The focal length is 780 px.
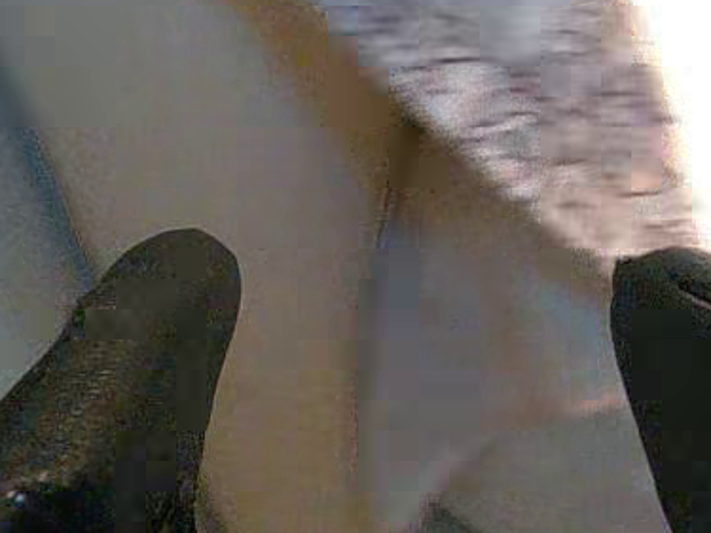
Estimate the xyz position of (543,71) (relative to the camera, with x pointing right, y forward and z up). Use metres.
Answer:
(0.059, 0.240, 0.062)

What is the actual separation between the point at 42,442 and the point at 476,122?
195 millimetres

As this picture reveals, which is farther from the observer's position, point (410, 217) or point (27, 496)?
point (410, 217)

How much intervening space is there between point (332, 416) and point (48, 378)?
390 mm

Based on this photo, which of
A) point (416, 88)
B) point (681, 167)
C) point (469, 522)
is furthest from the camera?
point (469, 522)

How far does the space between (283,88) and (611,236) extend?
5.31 inches

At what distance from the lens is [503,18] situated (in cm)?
22.3

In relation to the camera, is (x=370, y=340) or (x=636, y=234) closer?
(x=636, y=234)

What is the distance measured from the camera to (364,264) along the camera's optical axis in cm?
39.5

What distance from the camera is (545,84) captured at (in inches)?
9.56

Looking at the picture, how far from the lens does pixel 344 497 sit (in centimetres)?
50.3

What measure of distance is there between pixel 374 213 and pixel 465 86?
0.523 ft

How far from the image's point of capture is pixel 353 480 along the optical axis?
48.6 centimetres

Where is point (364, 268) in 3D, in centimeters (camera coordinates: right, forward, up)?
(0.5, 39.7, -0.1)

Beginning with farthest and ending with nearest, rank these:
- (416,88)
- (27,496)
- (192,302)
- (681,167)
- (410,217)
(410,217)
(681,167)
(416,88)
(192,302)
(27,496)

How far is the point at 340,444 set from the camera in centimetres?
46.5

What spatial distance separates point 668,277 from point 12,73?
30.0cm

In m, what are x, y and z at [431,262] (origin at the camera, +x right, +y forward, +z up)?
(0.038, 0.390, 0.002)

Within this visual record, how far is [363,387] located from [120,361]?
373 mm

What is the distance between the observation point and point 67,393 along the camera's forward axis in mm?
66

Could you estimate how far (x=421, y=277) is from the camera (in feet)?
1.302

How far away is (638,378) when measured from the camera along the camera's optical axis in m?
0.094

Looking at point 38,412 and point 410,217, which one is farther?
point 410,217
